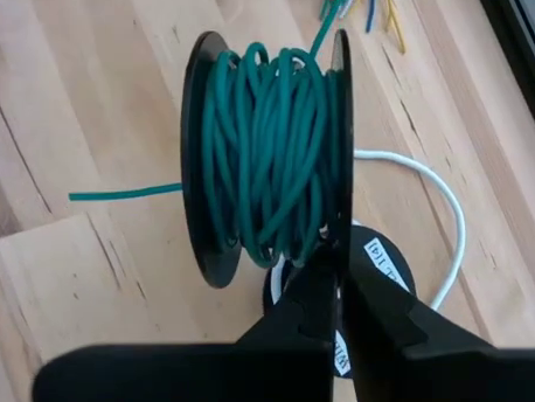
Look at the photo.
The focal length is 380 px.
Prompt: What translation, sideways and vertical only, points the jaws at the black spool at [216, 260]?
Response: left by 1.3 inches and up by 0.3 inches

